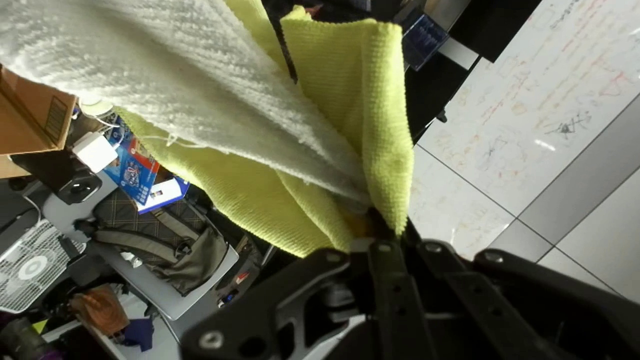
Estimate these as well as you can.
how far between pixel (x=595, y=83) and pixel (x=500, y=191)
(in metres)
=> about 0.90 m
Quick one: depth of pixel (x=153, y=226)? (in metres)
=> about 1.68 m
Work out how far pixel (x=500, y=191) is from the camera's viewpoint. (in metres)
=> about 2.67 m
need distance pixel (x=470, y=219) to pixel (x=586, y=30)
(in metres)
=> about 1.44 m
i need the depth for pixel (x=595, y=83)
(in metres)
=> about 2.37 m
